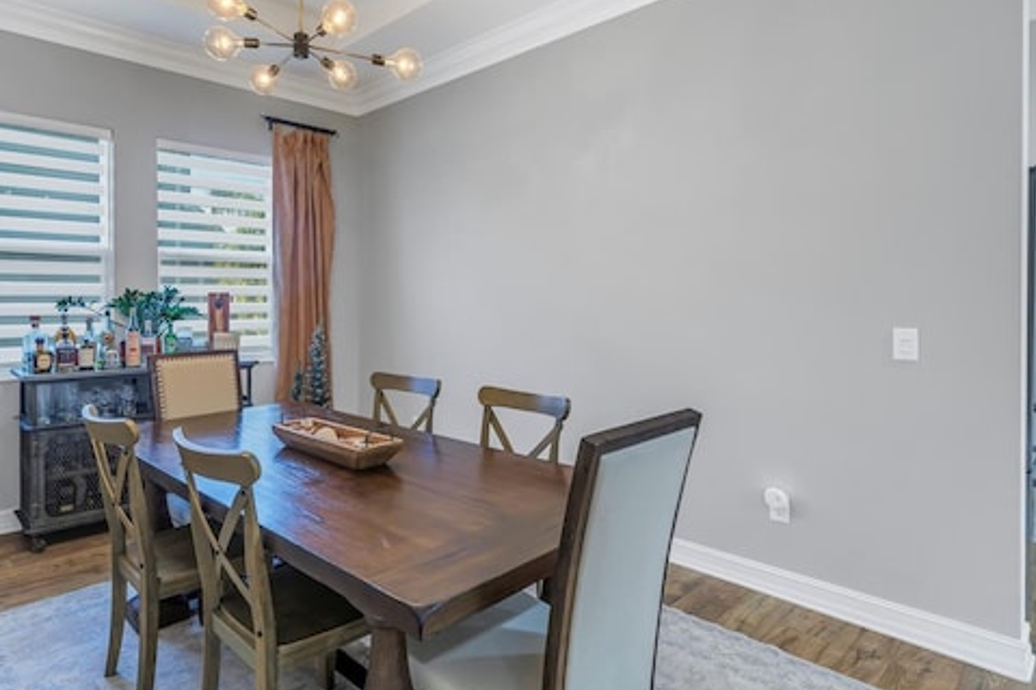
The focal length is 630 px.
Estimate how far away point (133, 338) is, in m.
3.60
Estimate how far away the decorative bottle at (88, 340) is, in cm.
346.7
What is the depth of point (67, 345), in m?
3.40
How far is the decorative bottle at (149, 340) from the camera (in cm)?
374.6
